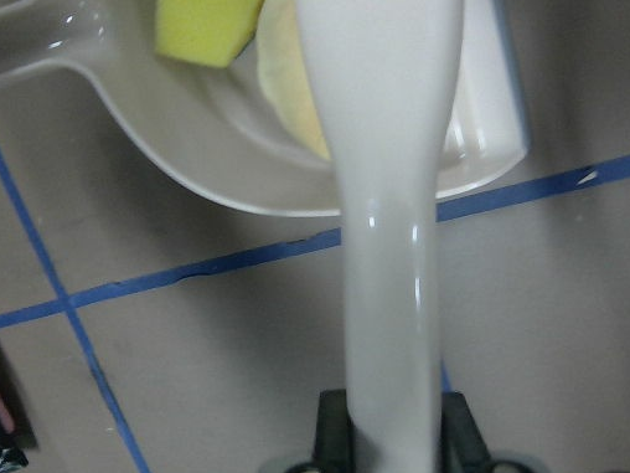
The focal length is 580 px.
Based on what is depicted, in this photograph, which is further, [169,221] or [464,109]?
[169,221]

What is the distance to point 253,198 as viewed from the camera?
256 millimetres

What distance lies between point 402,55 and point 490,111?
155 mm

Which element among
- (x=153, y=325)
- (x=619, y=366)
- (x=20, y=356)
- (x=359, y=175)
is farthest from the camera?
(x=20, y=356)

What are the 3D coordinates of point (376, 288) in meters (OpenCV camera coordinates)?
(0.013, 0.011, 0.124)

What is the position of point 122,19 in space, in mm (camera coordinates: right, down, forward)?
(-87, -98, 262)

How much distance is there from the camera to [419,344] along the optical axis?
12.6cm

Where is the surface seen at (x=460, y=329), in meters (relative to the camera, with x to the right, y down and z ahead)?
(0.078, 0.050, 0.304)

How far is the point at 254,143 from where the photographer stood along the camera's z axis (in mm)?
291

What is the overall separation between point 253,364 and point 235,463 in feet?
0.28

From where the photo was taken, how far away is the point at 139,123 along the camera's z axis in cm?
24.9

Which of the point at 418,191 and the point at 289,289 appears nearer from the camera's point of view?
the point at 418,191

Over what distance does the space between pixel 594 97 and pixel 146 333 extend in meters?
0.30

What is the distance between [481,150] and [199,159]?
129 millimetres

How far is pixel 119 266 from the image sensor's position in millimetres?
370

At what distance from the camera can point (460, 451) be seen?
127 mm

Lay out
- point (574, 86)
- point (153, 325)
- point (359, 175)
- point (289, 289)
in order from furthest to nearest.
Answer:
1. point (153, 325)
2. point (289, 289)
3. point (574, 86)
4. point (359, 175)

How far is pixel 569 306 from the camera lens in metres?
0.28

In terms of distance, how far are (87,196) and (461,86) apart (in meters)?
0.23

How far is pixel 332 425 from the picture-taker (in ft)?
0.46

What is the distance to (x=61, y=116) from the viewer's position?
1.131ft

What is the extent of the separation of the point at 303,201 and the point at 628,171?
146mm
